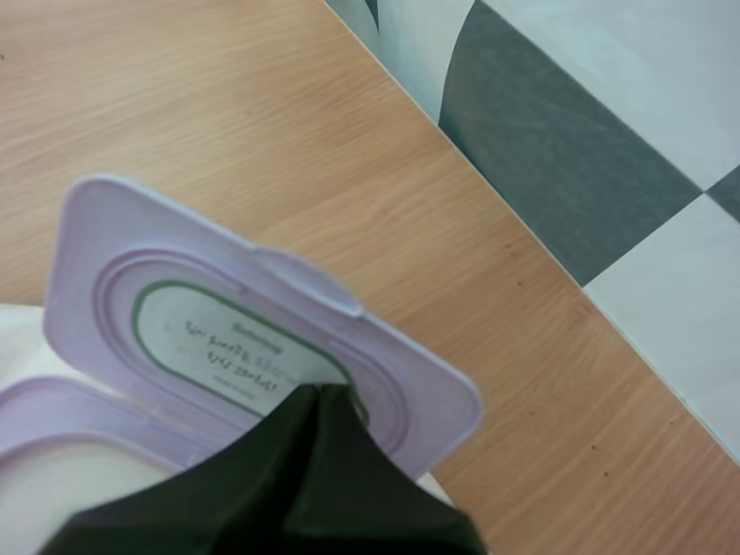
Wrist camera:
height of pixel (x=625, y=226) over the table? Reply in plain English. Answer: Relative to the table, the height of pixel (x=625, y=226) is 4.4cm.
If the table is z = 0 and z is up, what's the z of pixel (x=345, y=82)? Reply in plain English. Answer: Relative to the table, the height of pixel (x=345, y=82) is 0.0cm.
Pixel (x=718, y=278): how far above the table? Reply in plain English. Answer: Pixel (x=718, y=278) is 5.9cm above the table.
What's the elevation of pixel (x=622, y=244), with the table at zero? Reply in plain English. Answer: Measured up from the table, pixel (x=622, y=244) is at 3.6cm.
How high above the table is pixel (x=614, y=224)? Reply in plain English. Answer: Relative to the table, the height of pixel (x=614, y=224) is 4.1cm.
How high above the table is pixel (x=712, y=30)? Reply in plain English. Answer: Pixel (x=712, y=30) is 12.8cm above the table.
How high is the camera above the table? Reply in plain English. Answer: The lens's height over the table is 21.8cm.
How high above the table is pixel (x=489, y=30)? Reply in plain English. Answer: Pixel (x=489, y=30) is 6.9cm above the table.
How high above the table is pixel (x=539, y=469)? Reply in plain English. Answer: Measured up from the table, pixel (x=539, y=469) is at 0.0cm.
